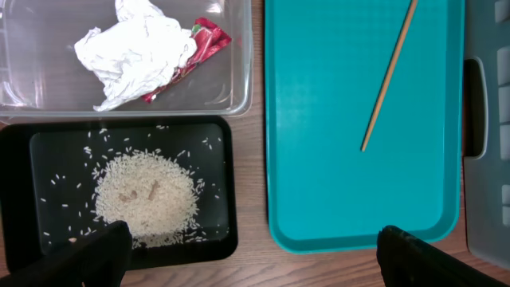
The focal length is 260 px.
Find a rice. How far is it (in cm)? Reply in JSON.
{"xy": [156, 208], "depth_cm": 35.4}
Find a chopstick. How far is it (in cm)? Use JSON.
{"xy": [397, 51], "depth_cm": 38.6}
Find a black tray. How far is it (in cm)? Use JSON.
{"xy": [41, 147], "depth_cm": 33.1}
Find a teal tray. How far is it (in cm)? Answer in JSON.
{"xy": [344, 191], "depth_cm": 39.0}
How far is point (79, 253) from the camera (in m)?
0.068
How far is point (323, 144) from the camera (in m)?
0.381
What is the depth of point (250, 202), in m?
0.374
